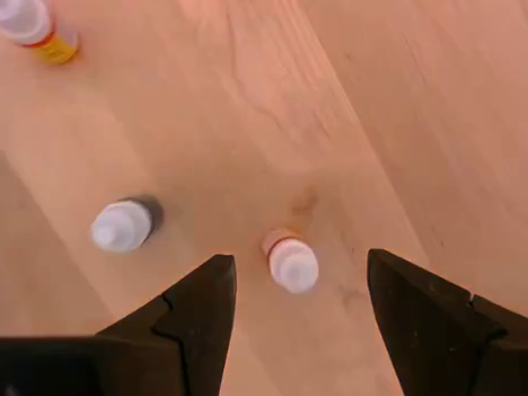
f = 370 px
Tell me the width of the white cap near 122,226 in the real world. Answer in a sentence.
To fit around the white cap near 122,226, the fingers should spread 20 millimeters.
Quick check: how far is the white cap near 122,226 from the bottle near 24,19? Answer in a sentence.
The real-world distance between the white cap near 122,226 and the bottle near 24,19 is approximately 71 millimeters.
